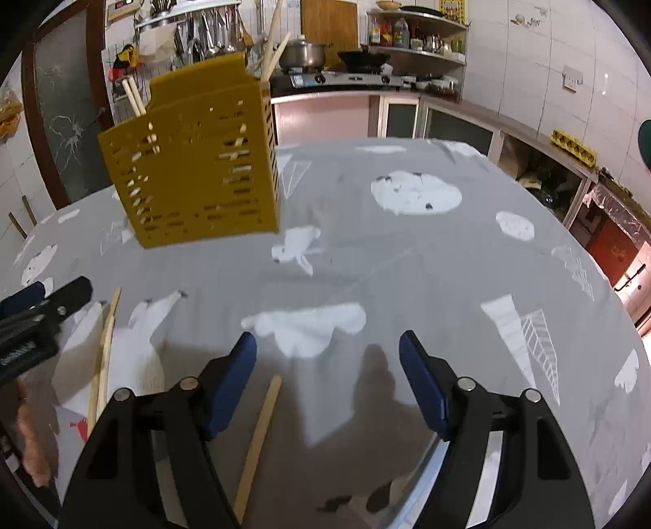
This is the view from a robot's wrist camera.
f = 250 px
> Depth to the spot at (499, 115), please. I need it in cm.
approximately 105.5 cm
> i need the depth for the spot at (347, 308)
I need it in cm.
approximately 16.3 cm
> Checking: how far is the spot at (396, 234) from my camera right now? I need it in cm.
approximately 21.2 cm
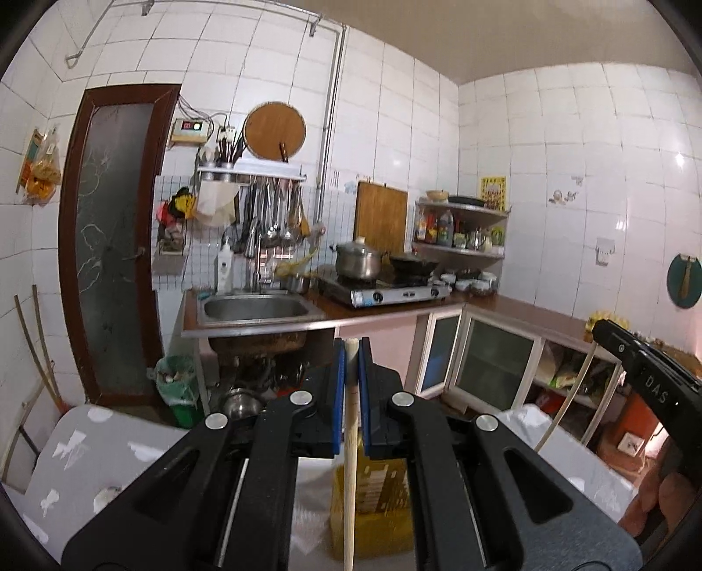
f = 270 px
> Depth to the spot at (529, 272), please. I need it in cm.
approximately 172.0 cm
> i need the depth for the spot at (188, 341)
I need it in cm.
approximately 131.3 cm
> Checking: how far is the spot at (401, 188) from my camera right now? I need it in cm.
approximately 190.6 cm
